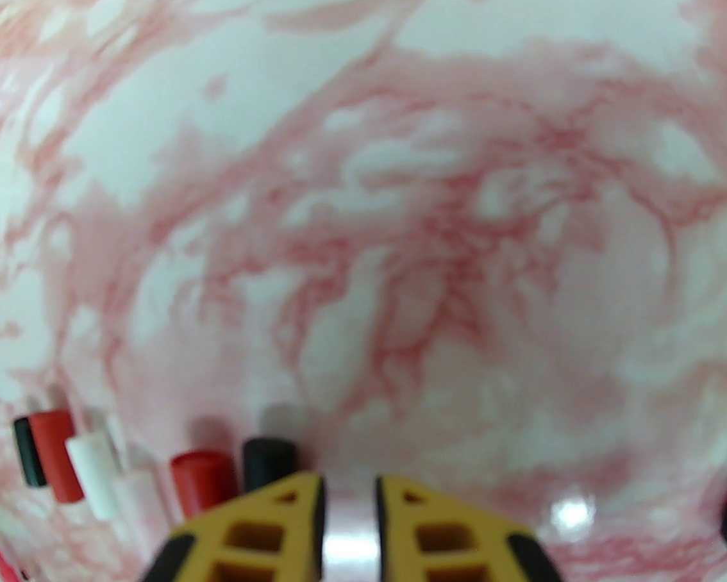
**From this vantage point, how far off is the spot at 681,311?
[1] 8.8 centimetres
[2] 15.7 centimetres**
1

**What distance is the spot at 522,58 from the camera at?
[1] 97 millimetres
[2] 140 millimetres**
1

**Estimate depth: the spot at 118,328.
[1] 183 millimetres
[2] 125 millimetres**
2

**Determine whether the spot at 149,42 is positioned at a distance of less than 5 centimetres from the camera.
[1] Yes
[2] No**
2

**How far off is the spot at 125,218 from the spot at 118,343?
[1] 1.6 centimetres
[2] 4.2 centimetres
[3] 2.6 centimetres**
2

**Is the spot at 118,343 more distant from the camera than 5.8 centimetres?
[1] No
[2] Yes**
2

